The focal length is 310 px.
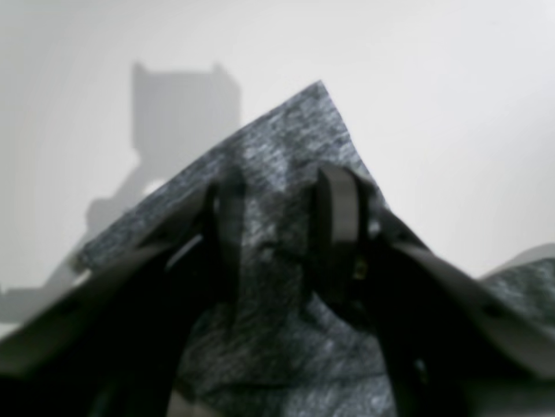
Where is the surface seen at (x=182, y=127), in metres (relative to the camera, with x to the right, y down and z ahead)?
(-0.035, -0.030, 0.118)

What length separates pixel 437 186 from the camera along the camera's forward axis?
0.120 m

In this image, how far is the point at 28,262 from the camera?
117 mm

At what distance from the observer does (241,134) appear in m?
0.118

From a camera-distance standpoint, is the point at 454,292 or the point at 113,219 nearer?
the point at 454,292

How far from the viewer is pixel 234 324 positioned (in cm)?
11.0

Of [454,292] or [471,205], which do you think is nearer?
[454,292]

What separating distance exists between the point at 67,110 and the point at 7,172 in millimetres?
31

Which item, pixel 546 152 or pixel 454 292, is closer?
pixel 454 292

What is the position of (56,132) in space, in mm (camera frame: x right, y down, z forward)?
(-80, -27, 116)

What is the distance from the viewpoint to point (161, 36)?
11.8 cm

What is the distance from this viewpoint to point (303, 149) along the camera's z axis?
118 millimetres

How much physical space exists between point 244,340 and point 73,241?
7.2 centimetres

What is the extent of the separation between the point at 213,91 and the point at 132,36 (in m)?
0.036

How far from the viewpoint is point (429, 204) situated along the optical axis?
119 mm

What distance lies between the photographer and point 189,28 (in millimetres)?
118

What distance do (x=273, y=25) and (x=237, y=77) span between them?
0.083 ft

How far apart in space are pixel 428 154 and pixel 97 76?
0.127 metres

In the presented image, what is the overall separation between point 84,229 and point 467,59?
0.159 metres

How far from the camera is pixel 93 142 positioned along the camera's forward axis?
0.117 metres

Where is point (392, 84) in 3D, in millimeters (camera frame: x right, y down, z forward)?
(44, -47, 120)
